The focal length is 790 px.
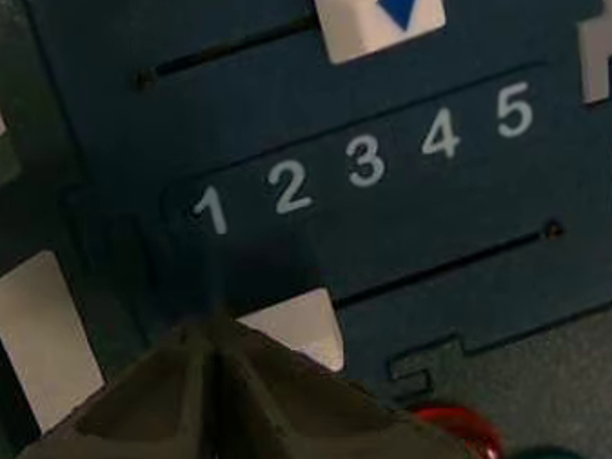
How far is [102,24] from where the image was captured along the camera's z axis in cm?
12.5

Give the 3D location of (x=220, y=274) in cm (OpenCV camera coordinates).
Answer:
(-1.7, 0.9, 14.9)

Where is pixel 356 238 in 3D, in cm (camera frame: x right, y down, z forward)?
(0.9, 0.2, 15.5)

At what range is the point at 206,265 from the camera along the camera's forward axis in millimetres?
148

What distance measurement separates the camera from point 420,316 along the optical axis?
167 millimetres

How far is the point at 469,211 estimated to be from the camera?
0.529 ft

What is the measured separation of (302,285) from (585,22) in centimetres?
7.1

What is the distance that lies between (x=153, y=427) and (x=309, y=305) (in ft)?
0.20

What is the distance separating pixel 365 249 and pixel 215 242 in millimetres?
30

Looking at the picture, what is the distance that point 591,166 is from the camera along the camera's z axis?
16.6 cm

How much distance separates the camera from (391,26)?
12.6 cm

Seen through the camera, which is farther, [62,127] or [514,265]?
[514,265]

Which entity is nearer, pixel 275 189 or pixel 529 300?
pixel 275 189

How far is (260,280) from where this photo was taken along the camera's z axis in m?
0.15

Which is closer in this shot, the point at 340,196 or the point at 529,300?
the point at 340,196

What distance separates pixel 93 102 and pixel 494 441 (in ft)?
0.38

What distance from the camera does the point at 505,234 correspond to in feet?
0.54
